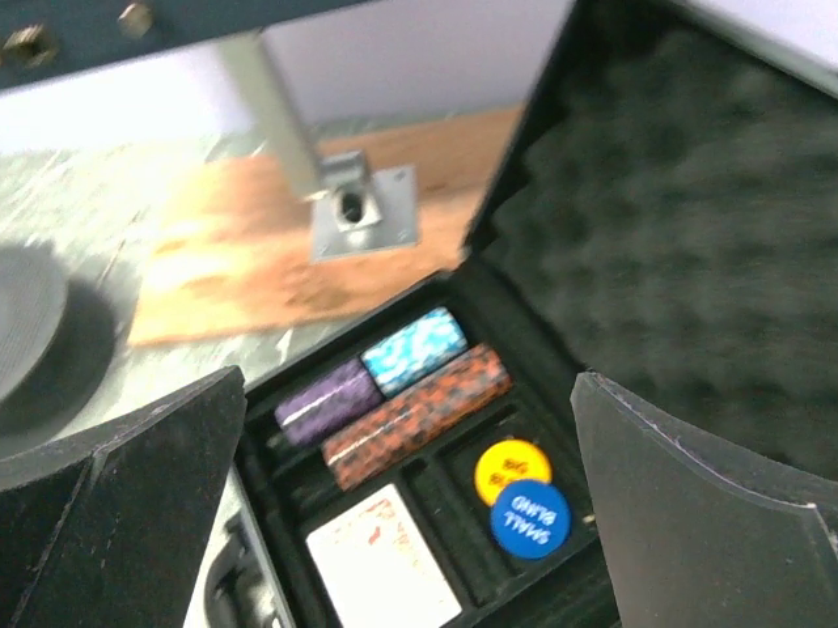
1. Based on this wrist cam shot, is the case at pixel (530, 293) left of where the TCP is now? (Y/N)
N.
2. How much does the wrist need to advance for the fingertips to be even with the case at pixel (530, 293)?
7.3 inches forward.
